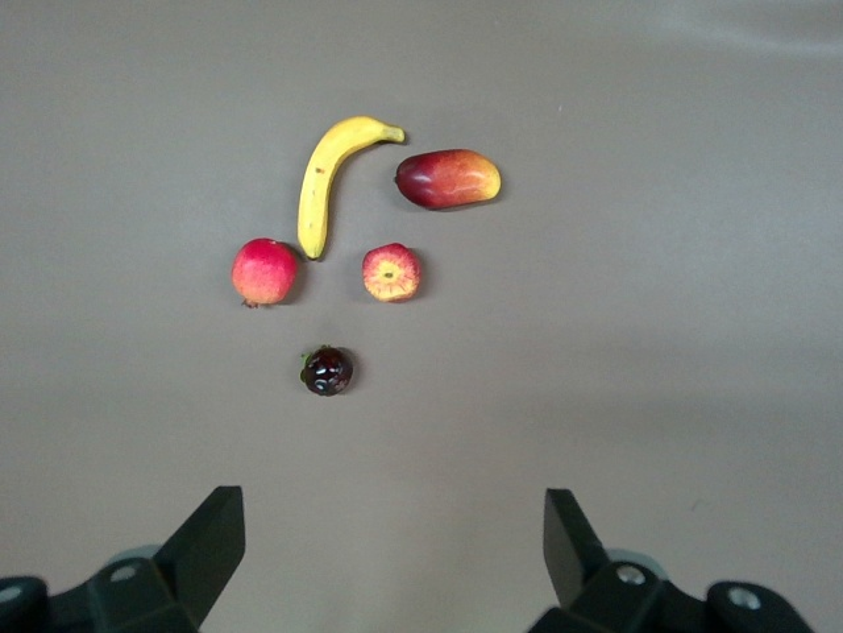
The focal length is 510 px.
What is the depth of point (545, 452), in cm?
65.8
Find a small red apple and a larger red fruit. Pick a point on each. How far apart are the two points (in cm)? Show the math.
Small red apple: at (390, 264), depth ≈ 58.4 cm
Larger red fruit: at (265, 267), depth ≈ 59.5 cm
Gap across the image ≈ 14.7 cm
Depth gap = 59.5 − 58.4 = 1.1 cm
Straight-line distance = √(gap across the image² + depth gap²) = √(14.7² + 1.1²) = 14.7 cm
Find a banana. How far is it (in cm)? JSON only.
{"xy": [356, 132], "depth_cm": 60.8}
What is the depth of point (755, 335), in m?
0.626
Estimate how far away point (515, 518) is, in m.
0.670
